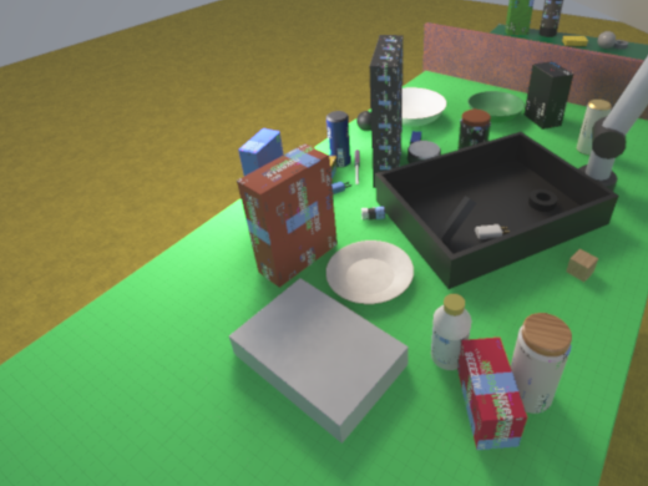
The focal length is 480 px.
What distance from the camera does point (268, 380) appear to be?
760 mm

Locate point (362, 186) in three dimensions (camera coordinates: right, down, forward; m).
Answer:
(0.090, -0.134, 1.123)

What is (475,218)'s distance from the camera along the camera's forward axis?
995mm

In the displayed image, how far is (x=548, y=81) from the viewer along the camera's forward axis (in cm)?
116.8

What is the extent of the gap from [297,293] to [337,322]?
0.094m

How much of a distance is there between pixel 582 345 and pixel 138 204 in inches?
90.27

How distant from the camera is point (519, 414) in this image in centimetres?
60.2

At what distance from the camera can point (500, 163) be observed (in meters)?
1.138

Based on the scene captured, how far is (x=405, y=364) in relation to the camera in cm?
75.0

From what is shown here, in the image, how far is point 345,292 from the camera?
0.865 m

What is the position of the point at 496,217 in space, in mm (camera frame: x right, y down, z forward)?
(368, -54, 991)

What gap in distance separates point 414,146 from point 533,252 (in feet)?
1.377

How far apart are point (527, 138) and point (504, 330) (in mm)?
528

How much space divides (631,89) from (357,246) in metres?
0.629

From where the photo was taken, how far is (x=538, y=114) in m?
1.246

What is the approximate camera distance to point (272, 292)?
901 mm

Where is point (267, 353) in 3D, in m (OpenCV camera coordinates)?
(-0.082, 0.162, 0.748)
